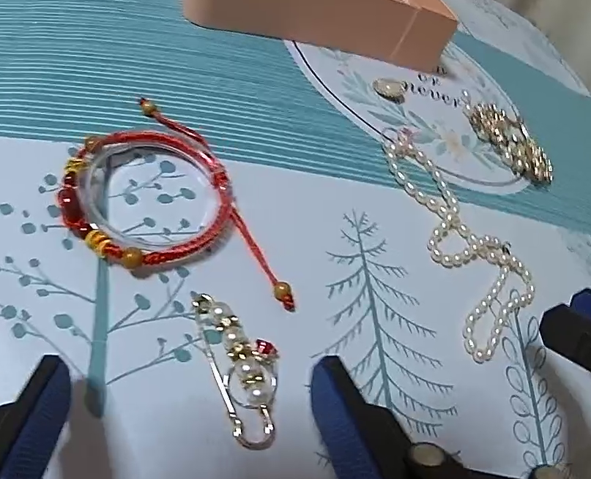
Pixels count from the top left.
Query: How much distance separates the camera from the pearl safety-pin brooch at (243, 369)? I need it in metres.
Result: ~0.140 metres.
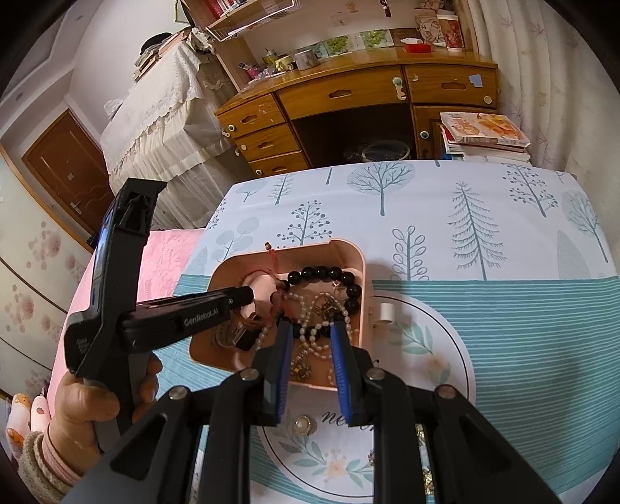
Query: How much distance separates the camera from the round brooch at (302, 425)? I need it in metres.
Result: ~0.179 metres.
